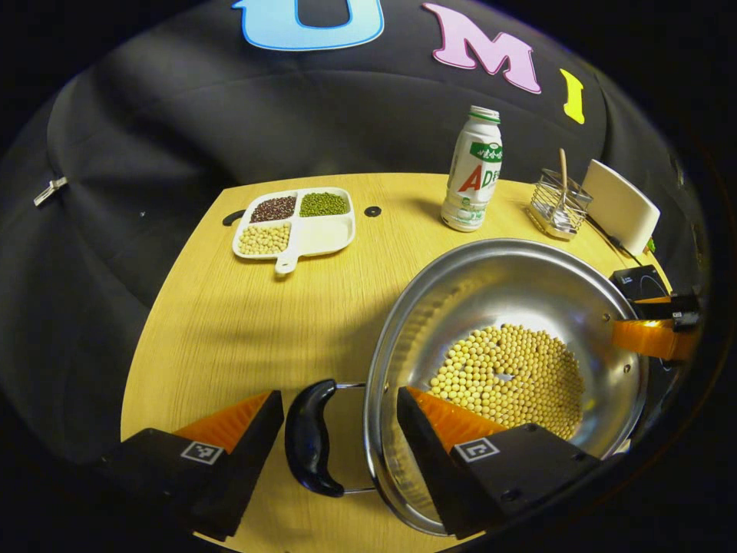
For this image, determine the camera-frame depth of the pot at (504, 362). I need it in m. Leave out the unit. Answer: 0.190
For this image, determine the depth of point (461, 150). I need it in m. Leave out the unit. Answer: 0.254
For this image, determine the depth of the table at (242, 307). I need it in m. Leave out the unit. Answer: 0.226
